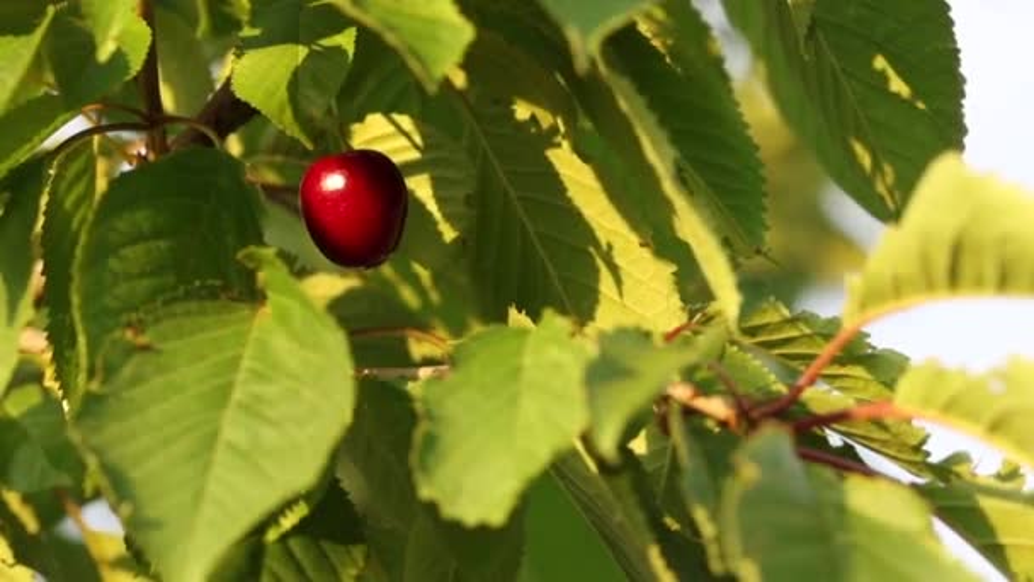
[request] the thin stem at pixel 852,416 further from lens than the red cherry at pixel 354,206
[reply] No
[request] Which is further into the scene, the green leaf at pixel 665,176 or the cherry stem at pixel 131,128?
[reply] The cherry stem
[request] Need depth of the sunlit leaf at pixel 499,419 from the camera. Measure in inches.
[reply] 18.4 in
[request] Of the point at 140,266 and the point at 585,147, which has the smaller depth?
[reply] The point at 140,266
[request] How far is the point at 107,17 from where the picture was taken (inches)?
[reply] 22.2 in
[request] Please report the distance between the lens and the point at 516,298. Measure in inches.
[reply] 25.5 in
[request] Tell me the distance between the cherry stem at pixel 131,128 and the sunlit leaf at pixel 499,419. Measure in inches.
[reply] 7.1 in
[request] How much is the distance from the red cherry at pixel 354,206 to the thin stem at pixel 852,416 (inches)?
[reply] 6.0 in
